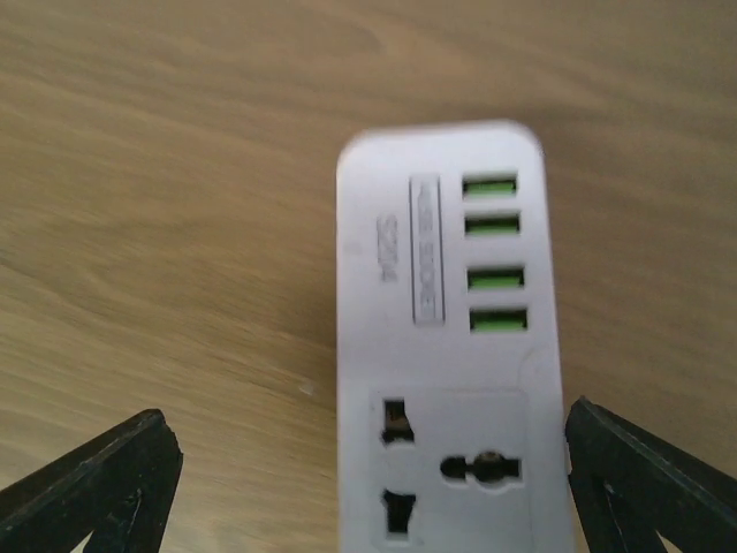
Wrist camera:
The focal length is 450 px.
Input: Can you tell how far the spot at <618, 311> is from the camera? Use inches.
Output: 5.1
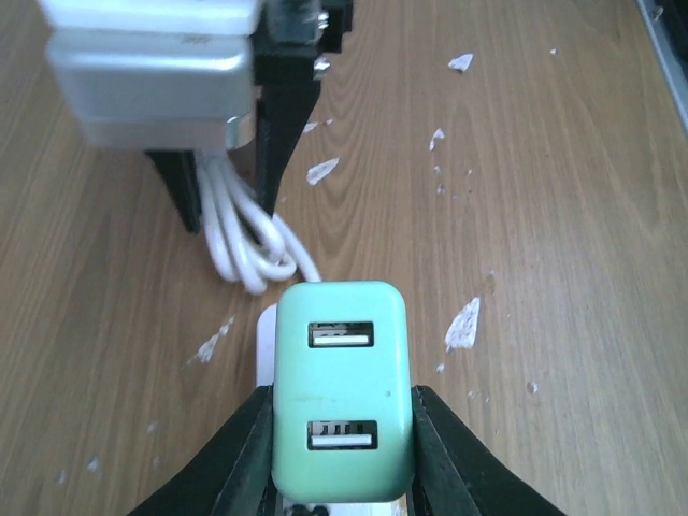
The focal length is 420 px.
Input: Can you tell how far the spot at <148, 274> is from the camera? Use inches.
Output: 8.9
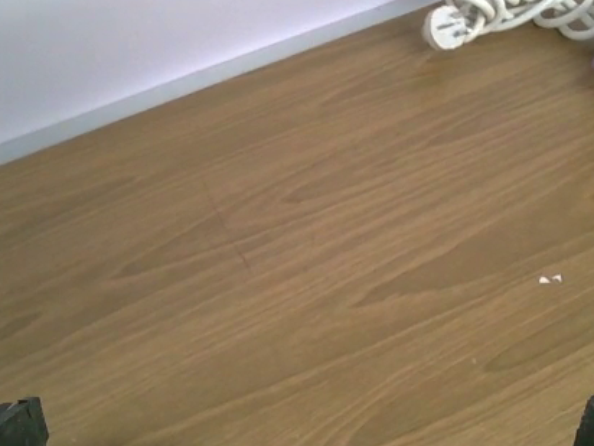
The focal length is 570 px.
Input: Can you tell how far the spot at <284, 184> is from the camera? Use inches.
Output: 16.1
